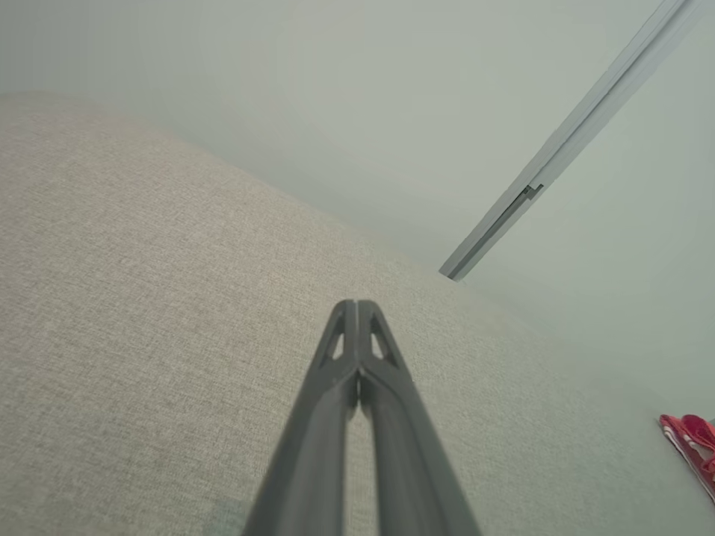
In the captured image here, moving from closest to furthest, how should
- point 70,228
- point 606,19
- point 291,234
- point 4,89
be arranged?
point 70,228
point 291,234
point 606,19
point 4,89

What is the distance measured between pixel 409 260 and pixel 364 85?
0.351m

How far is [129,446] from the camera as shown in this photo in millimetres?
159

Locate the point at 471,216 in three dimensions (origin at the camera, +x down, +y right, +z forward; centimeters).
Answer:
(-10.8, 23.6, 74.9)

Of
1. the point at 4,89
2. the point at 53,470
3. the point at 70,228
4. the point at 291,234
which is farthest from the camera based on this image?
the point at 4,89

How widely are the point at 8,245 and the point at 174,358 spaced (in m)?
0.116

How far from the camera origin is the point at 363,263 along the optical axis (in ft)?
1.271

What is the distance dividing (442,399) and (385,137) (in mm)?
524

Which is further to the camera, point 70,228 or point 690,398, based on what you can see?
point 690,398

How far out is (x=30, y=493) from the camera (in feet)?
0.433

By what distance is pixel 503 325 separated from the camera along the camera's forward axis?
448 mm

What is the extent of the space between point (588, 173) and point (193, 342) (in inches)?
30.13

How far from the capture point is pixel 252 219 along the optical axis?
1.141ft

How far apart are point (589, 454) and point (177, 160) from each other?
1.635 ft

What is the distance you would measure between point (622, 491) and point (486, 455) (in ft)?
0.580

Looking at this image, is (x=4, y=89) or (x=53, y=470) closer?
(x=53, y=470)

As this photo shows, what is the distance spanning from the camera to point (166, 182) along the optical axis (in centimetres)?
32.8

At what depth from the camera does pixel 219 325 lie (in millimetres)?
230

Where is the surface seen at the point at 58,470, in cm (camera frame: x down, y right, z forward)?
(8.2, -12.1, 14.1)

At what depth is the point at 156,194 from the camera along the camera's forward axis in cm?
30.4

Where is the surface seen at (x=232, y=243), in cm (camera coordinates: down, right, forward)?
(-2.0, -10.1, 30.1)

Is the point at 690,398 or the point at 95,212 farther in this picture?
the point at 690,398

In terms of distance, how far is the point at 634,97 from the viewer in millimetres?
627
